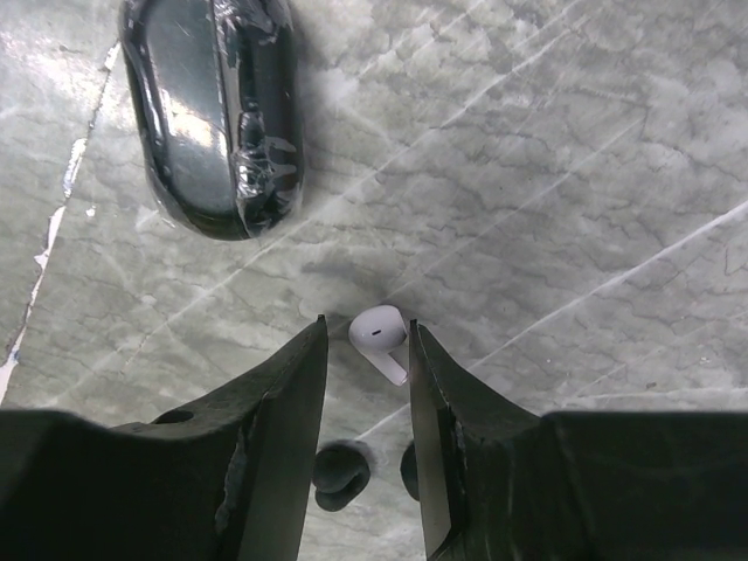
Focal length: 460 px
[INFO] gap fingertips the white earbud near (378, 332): 0.4 centimeters
